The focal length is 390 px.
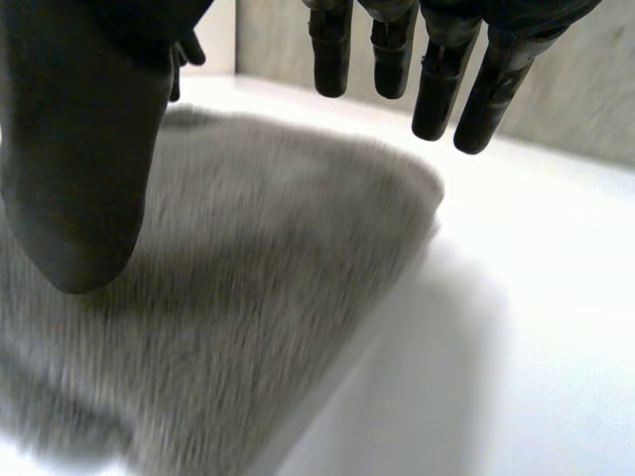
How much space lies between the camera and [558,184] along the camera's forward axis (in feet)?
1.42

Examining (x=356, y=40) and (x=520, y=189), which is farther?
(x=356, y=40)

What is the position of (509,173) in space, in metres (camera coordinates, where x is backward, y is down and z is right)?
(-0.451, -0.072, 0.227)

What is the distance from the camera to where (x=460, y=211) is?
34.4 cm

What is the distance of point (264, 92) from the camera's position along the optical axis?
0.72 metres

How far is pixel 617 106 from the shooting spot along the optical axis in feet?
1.61

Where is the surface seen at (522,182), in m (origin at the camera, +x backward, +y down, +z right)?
(-0.429, -0.057, 0.230)

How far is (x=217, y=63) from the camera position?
81.9cm

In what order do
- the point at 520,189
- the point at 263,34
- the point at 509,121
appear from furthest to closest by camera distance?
the point at 263,34 → the point at 509,121 → the point at 520,189

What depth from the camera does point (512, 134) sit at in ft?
1.89

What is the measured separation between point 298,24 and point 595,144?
21.38 inches

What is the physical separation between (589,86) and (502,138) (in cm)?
12.0

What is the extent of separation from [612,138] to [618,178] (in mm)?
71

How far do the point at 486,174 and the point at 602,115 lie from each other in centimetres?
21.0

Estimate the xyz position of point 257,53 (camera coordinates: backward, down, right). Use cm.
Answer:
(-82.9, -38.7, -12.0)

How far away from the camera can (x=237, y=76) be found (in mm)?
841

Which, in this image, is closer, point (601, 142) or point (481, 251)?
point (481, 251)

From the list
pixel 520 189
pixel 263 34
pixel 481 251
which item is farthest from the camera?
pixel 263 34

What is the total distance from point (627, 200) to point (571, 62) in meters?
0.21

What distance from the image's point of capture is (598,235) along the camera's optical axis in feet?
1.10

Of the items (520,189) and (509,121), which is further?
(509,121)

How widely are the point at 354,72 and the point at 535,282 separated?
551mm

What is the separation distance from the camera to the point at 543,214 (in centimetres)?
36.1
